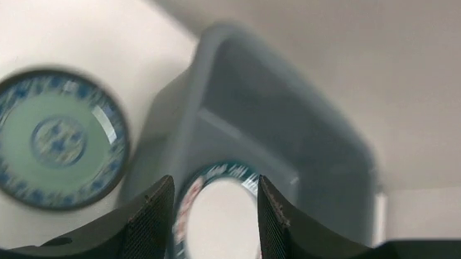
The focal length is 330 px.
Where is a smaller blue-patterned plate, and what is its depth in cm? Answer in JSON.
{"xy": [50, 136], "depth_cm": 33.6}
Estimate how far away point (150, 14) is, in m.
0.445
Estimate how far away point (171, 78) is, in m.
0.453
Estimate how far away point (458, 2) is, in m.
0.364
